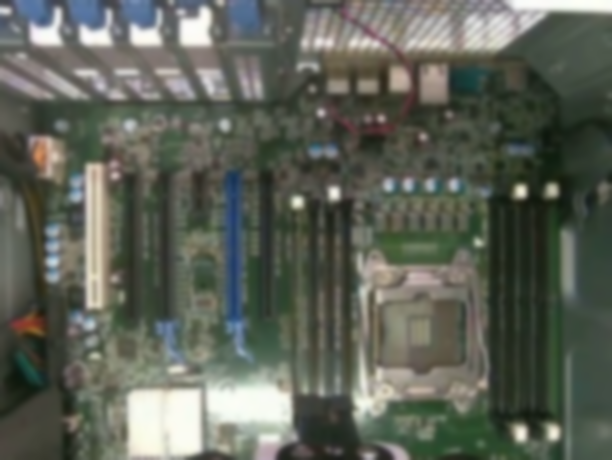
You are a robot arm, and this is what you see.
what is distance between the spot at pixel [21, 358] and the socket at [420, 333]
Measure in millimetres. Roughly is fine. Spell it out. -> Two hundred thirty-three millimetres.
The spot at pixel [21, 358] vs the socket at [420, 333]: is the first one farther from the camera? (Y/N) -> N.
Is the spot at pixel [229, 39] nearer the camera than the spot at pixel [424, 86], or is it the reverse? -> The spot at pixel [229, 39].
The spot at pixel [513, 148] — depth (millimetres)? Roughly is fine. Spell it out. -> Three hundred twenty-four millimetres.
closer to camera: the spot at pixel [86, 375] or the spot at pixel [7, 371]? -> The spot at pixel [7, 371].
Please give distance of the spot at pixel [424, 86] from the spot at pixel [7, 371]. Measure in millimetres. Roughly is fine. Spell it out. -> Two hundred seventy-nine millimetres.
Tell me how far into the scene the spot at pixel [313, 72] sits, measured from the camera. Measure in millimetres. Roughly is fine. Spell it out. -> Two hundred ninety-nine millimetres.
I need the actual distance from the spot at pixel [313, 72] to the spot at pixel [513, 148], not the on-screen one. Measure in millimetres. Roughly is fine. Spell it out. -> One hundred thirty-five millimetres.
